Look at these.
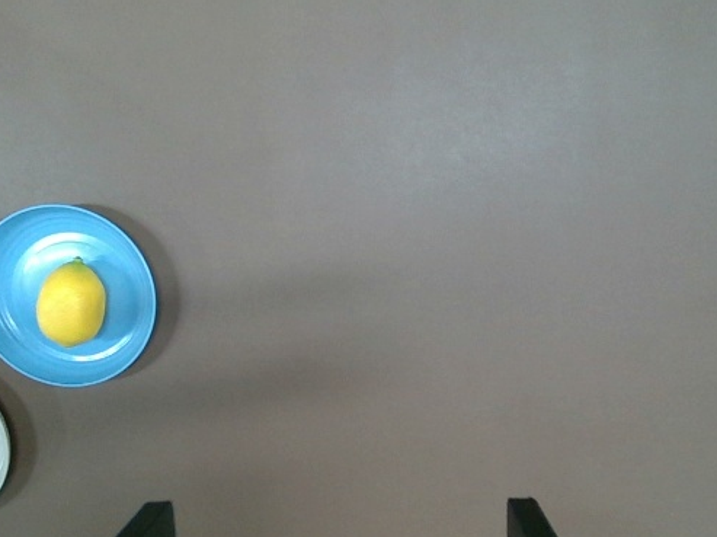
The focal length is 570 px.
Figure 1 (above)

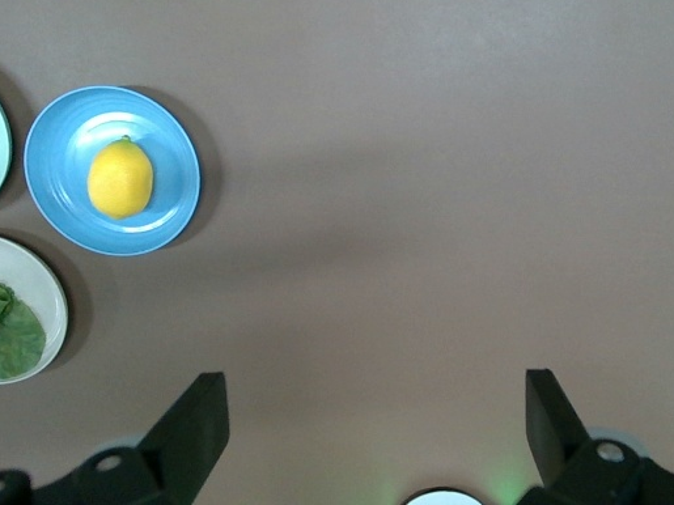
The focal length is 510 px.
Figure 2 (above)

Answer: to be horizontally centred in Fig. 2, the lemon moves right.
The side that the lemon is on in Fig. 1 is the left.
